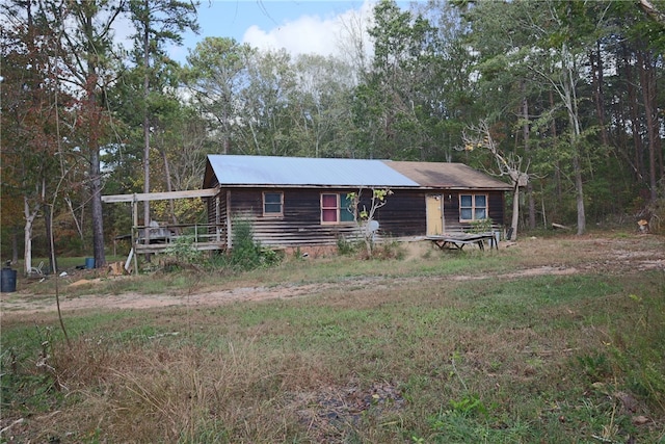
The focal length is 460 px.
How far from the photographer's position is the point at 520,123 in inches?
1025

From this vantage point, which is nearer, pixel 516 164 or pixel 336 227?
pixel 336 227

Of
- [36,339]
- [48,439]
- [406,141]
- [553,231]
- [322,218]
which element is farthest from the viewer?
[406,141]

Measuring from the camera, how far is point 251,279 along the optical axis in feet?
43.9

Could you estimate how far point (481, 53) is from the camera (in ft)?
104

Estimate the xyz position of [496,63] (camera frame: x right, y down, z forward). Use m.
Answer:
(8.86, -8.55, 24.81)

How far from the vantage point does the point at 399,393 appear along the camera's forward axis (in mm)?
3910

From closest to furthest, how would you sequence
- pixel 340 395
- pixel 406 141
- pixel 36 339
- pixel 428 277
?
1. pixel 340 395
2. pixel 36 339
3. pixel 428 277
4. pixel 406 141

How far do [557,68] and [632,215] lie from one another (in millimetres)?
9883

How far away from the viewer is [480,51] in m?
31.3

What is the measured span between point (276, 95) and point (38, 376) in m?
38.6

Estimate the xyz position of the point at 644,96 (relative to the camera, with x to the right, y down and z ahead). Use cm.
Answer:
(1824, -734, 2677)

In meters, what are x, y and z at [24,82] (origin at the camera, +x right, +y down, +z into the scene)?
(-3.59, -1.62, 5.34)

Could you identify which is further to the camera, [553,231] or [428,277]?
[553,231]

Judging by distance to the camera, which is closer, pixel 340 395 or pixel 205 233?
pixel 340 395

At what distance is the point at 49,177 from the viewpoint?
19141 millimetres

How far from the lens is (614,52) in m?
31.5

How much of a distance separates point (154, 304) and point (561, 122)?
119ft

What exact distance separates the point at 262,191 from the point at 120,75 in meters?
14.2

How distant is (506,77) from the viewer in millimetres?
26000

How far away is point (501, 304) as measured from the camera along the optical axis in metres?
7.26

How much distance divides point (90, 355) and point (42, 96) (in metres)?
2.77

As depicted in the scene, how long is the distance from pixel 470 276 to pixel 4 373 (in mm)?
9759
